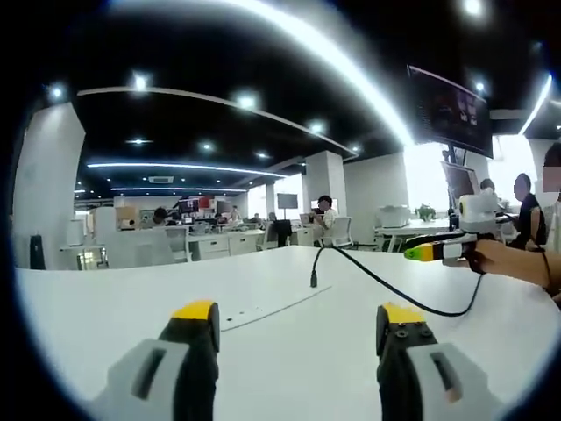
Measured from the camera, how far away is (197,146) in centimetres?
387.4

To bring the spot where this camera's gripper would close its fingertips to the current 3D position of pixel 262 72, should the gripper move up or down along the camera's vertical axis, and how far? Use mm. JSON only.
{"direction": "up", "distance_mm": 2031}

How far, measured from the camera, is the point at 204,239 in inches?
80.74

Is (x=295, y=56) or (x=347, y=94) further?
(x=347, y=94)

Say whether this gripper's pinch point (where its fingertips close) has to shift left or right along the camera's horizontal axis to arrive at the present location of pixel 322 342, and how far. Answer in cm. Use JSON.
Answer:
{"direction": "right", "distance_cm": 4.3}

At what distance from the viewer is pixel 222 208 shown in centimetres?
518.9

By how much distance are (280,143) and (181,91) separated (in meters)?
2.832

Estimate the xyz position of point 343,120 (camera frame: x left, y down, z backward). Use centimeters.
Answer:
(-98.8, -191.8, -328.1)

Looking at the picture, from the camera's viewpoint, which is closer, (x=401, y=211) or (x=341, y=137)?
(x=401, y=211)

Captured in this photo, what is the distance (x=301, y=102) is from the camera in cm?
274.1

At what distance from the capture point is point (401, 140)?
3812 millimetres

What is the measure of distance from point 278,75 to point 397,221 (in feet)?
8.295

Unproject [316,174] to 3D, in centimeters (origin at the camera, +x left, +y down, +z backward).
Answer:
(-55.6, -106.0, -457.2)

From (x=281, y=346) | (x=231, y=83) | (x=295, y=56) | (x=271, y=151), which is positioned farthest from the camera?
(x=271, y=151)

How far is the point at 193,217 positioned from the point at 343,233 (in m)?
3.917

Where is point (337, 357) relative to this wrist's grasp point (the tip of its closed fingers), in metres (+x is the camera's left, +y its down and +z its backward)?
(-0.059, 0.130, -0.058)

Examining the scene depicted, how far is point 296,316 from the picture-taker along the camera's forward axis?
1.016 ft

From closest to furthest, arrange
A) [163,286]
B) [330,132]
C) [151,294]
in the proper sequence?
[151,294] < [163,286] < [330,132]

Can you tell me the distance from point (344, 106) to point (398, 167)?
2.584m

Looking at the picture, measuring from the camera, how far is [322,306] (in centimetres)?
34.2

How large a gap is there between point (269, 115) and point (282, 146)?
5.404 ft

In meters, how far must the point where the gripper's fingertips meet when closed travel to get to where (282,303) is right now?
0.273

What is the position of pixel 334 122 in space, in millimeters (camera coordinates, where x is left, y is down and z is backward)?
(-820, -1900, -3355)

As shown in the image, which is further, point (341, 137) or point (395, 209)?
point (341, 137)

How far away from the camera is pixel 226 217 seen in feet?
17.364

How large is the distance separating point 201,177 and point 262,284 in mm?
6025

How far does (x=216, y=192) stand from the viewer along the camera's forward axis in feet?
19.489
